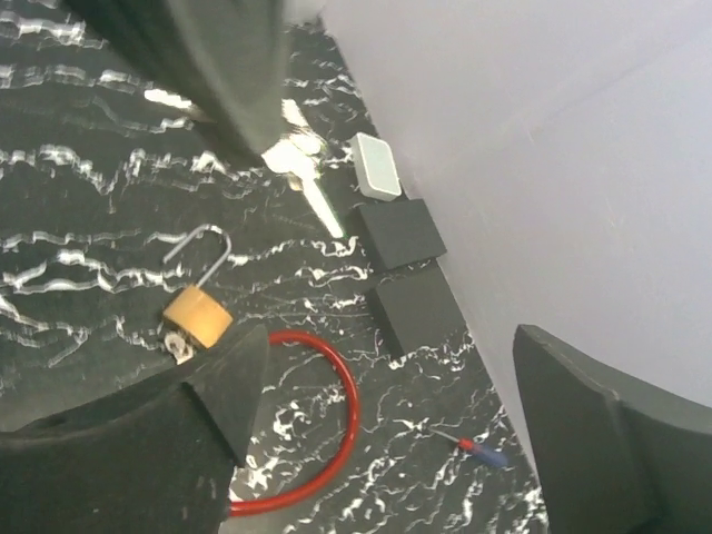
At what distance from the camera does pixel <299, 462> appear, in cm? Somewhere near 50.7 centimeters.
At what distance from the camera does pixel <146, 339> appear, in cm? Somewhere near 46.4 centimeters.
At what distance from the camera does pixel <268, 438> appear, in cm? Somewhere near 49.7 centimeters.
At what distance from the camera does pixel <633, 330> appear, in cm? Somewhere near 62.0 centimeters.
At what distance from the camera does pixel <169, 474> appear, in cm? Somewhere near 8.7 centimeters.
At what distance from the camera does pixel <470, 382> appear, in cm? Somewhere near 73.2 centimeters.
